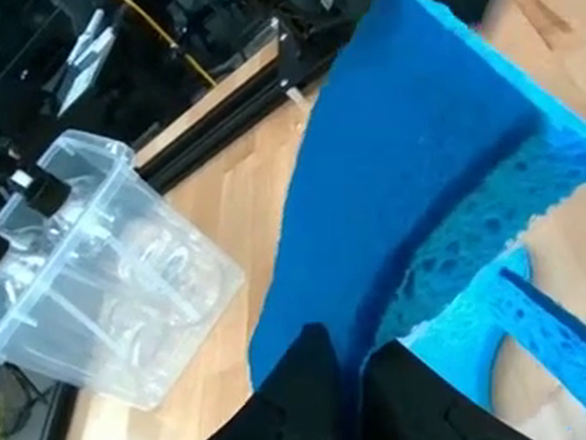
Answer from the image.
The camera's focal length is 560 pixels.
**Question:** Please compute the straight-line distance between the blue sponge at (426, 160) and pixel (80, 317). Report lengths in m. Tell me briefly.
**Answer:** 0.368m or so.

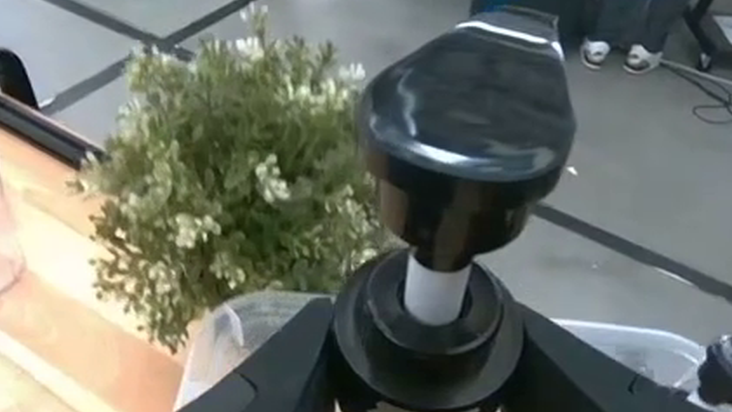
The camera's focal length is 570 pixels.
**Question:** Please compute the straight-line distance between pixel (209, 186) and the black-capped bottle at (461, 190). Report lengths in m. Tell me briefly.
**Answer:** 0.232m or so.

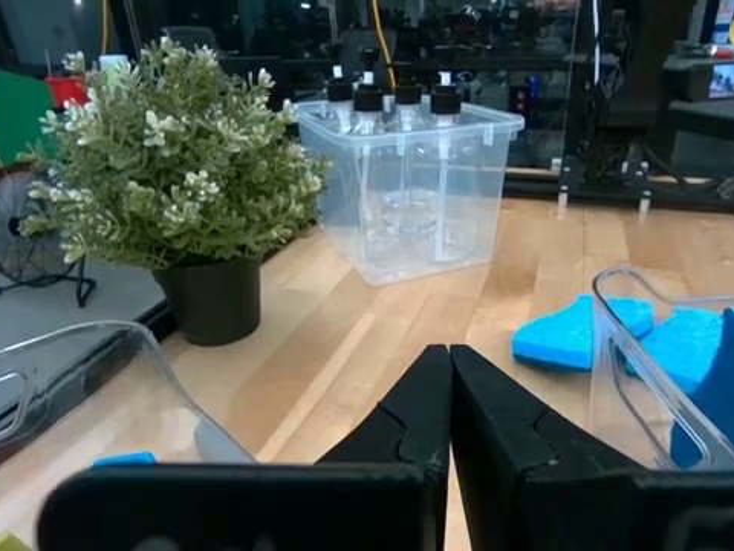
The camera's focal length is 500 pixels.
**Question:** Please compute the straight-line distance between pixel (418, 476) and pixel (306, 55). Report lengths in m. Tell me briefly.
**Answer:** 3.962m or so.

